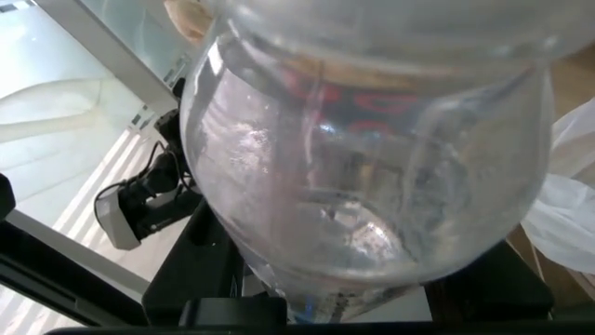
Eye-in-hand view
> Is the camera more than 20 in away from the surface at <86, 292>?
No
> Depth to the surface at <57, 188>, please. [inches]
40.9 in
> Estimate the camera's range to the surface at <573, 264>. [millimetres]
400 mm
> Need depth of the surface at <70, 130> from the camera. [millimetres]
1153 mm
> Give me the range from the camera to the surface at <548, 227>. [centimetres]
40.7 cm
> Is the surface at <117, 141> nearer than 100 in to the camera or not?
Yes
